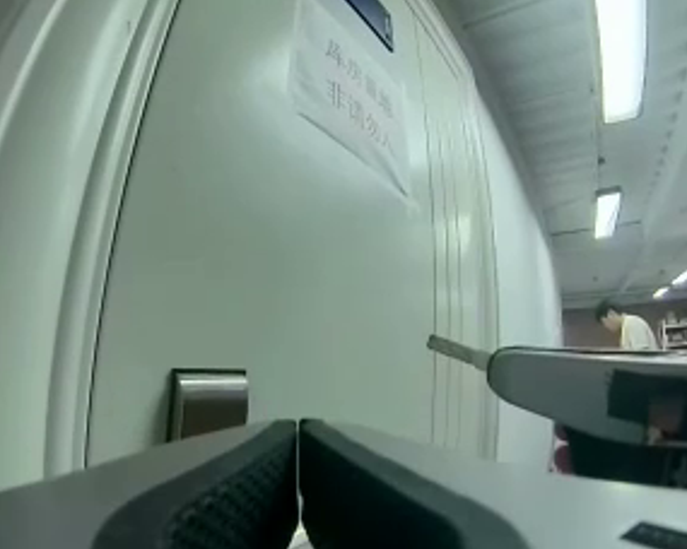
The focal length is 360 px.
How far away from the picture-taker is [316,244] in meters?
0.40

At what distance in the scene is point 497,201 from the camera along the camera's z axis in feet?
4.16

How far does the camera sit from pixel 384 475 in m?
0.08

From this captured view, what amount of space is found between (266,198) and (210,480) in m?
0.30

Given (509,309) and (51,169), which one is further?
(509,309)

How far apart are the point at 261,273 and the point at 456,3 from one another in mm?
1681

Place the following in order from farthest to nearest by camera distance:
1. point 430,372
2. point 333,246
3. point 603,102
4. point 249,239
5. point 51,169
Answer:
point 603,102 → point 430,372 → point 333,246 → point 249,239 → point 51,169

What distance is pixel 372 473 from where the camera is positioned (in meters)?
0.08

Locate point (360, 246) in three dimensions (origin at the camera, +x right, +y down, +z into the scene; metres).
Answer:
(0.022, -0.036, 0.471)

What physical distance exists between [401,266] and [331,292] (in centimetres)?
18.9

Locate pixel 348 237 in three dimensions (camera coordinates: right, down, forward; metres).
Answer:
(0.006, -0.046, 0.449)

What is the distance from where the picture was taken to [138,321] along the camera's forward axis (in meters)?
0.23

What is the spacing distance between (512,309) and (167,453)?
1.36 metres

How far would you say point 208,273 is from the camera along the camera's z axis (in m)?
0.28

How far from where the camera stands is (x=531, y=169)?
287.7 cm

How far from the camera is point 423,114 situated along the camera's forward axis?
735 mm

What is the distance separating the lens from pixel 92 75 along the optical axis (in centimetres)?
18.5

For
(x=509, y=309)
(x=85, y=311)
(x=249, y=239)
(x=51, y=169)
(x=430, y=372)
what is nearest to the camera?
(x=51, y=169)

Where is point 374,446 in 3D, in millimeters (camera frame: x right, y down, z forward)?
(9, 44, 89)

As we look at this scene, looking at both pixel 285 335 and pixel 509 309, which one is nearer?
pixel 285 335

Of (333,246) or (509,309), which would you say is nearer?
(333,246)

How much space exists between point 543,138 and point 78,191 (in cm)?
285.4

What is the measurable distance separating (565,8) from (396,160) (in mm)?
1457
